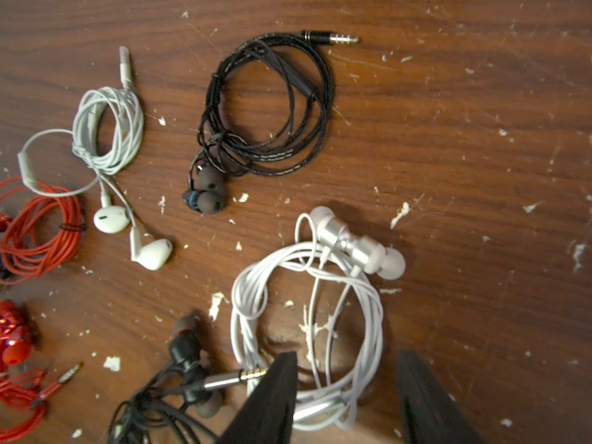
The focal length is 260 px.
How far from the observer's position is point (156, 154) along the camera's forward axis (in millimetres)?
186

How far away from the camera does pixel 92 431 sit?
7.01 inches

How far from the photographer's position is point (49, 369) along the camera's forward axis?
0.660 feet

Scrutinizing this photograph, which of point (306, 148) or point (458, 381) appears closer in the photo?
point (458, 381)

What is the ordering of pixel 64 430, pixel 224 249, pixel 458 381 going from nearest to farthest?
pixel 458 381, pixel 224 249, pixel 64 430

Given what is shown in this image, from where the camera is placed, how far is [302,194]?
0.136 meters

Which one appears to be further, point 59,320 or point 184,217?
point 59,320

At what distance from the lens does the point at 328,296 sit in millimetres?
123

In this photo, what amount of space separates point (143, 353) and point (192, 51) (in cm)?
18.0

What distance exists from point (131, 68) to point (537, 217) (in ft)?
0.871

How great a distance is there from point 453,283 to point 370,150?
68 mm

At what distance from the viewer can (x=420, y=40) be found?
0.386 feet

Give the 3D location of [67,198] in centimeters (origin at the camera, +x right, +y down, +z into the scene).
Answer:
(-15.5, -1.5, 20.6)

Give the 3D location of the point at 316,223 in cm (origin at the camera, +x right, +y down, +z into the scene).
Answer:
(1.0, 0.1, 11.7)

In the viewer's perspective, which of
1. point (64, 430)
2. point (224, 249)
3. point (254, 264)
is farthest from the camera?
point (64, 430)

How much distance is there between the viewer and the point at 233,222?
0.500 ft

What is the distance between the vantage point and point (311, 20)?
0.485 ft

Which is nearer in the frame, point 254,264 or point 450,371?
point 450,371

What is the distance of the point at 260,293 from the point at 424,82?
0.123m

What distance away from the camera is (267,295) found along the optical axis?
0.136 m

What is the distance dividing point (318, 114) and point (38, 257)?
225mm

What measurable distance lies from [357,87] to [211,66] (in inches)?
3.96

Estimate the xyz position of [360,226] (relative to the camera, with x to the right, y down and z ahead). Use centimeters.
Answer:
(3.2, 0.2, 12.0)
